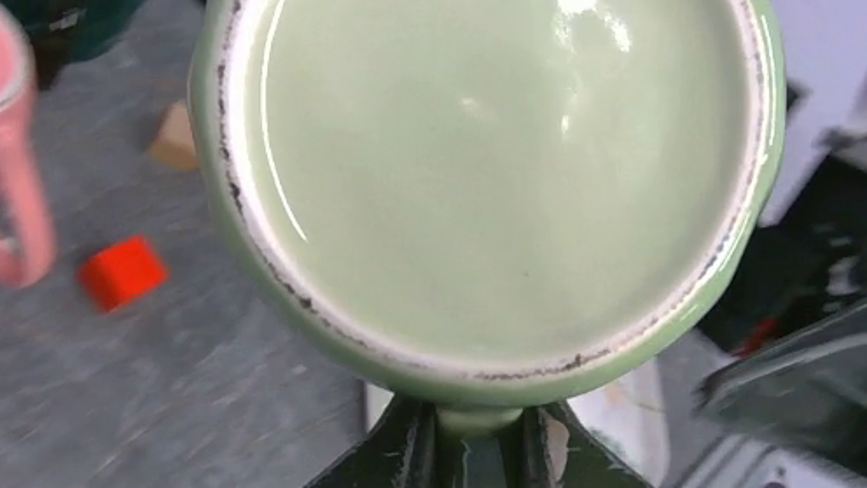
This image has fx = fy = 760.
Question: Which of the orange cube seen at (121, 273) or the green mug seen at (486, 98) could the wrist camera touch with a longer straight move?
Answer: the orange cube

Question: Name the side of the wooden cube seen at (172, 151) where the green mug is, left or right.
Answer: right

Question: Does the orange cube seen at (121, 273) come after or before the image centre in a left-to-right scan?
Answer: before

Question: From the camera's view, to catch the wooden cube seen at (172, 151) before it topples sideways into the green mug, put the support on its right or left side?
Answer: right

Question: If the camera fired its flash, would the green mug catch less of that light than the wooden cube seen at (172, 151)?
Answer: no

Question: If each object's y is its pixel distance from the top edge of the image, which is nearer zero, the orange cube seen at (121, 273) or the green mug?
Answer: the green mug

